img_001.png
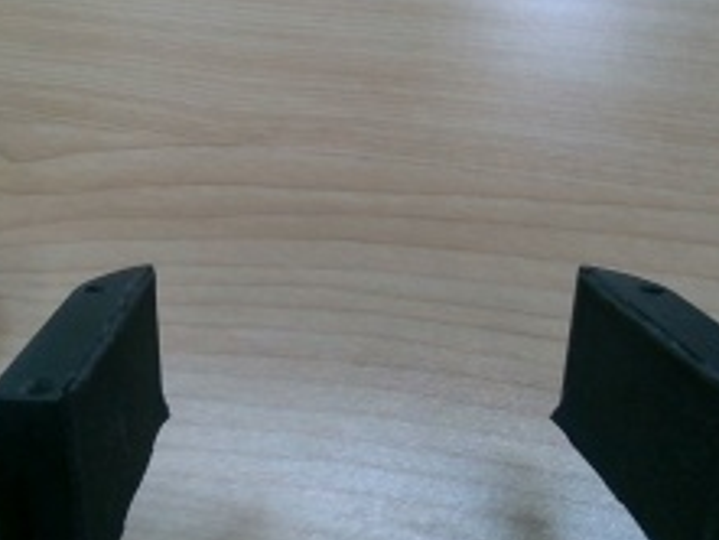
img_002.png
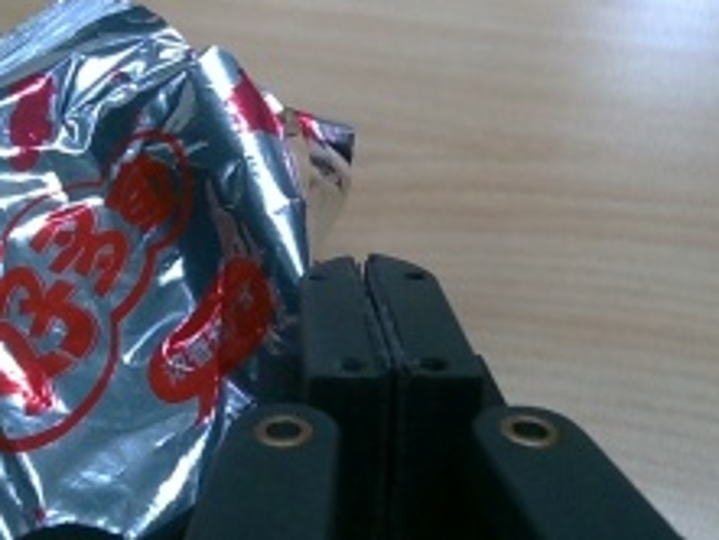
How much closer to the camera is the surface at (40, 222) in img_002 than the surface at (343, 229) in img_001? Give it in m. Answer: 0.026 metres.
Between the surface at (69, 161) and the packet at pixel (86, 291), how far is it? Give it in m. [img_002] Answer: 0.033 metres.
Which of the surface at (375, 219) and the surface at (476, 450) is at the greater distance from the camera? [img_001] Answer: The surface at (375, 219).
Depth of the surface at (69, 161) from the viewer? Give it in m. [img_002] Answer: 0.146 metres.
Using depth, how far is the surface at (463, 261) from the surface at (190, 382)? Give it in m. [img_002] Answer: 0.098 metres.
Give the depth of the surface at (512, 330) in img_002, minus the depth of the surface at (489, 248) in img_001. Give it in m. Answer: 0.024 metres.
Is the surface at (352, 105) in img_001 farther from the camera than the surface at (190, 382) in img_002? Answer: Yes.
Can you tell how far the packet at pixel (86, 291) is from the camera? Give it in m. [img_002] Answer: 0.131 metres.
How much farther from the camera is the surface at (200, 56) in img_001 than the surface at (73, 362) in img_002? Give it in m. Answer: 0.078 metres.
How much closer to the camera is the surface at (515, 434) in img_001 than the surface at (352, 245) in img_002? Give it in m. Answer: 0.074 metres.
